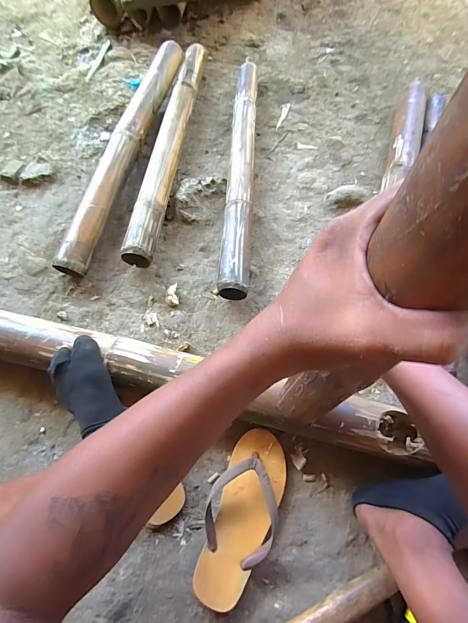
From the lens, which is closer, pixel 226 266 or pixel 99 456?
pixel 99 456

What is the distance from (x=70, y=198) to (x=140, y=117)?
0.25 meters

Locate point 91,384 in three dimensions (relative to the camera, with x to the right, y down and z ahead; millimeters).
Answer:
(-213, 109, 477)

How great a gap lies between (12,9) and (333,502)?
1.64 metres

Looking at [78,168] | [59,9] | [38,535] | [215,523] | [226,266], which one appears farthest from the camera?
[59,9]

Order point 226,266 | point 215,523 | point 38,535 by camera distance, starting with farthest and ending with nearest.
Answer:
point 226,266 → point 215,523 → point 38,535

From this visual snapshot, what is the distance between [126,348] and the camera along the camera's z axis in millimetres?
511

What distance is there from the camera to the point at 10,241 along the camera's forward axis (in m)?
0.69

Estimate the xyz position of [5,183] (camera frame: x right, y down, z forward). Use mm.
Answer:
(-542, -304, 759)

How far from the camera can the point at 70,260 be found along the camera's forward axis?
61.1cm

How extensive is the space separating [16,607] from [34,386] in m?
0.46

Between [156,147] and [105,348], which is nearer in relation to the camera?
[105,348]

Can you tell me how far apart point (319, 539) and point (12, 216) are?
889 mm

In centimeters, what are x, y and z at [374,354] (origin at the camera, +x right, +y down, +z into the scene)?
(6.6, 2.0, 15.0)

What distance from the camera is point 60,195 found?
74.6 centimetres

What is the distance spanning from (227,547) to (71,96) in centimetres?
107.9

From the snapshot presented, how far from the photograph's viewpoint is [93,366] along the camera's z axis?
47.9 cm

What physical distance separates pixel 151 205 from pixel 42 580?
0.58 metres

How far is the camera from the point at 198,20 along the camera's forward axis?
3.186 feet

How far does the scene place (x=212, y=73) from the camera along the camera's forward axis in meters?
0.89

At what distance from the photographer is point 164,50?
79.8 centimetres

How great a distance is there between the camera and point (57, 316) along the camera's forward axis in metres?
0.62

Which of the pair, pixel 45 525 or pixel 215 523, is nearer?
pixel 45 525
